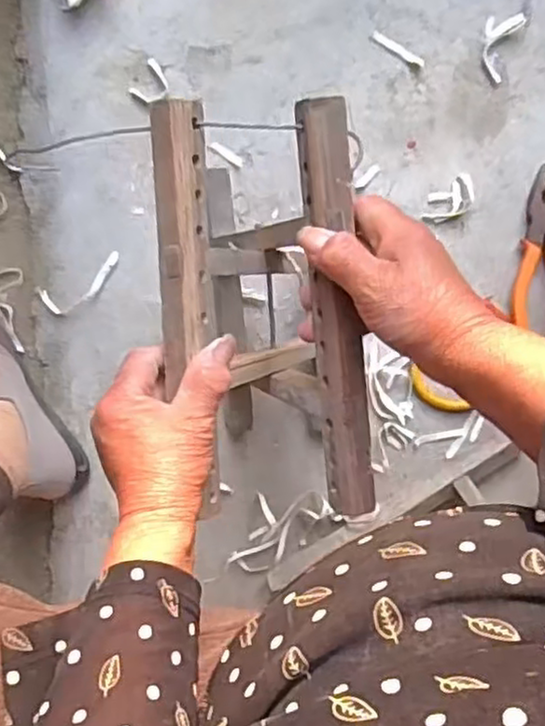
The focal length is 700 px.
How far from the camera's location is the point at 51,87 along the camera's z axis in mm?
721

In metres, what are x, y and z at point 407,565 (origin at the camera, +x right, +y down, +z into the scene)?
(0.058, 0.088, 0.294)

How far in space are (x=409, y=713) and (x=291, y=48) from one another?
636 mm

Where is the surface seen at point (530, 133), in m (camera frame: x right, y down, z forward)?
(0.243, -0.212, 0.695)

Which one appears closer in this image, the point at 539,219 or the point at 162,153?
the point at 162,153

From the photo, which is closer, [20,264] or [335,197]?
[335,197]

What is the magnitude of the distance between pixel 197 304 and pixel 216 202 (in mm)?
267

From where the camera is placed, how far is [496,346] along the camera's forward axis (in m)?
0.354

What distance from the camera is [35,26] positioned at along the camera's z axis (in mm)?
731

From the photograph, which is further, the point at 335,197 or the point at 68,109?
the point at 68,109

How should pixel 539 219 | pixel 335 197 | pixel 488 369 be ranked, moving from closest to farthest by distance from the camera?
pixel 488 369, pixel 335 197, pixel 539 219

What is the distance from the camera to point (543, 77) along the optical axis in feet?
2.275

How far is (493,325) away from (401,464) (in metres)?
0.364

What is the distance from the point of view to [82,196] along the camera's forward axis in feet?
2.372

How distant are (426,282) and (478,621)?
0.610ft

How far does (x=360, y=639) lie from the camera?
27.2cm

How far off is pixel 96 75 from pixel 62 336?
251mm

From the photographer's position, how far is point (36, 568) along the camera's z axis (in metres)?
0.760

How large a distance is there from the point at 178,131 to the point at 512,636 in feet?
1.046

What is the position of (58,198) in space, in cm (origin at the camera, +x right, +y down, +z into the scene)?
(-21.2, -16.0, 72.7)

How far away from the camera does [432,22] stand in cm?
69.9

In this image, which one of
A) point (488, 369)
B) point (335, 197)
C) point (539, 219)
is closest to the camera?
point (488, 369)

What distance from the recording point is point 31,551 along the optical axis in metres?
0.761
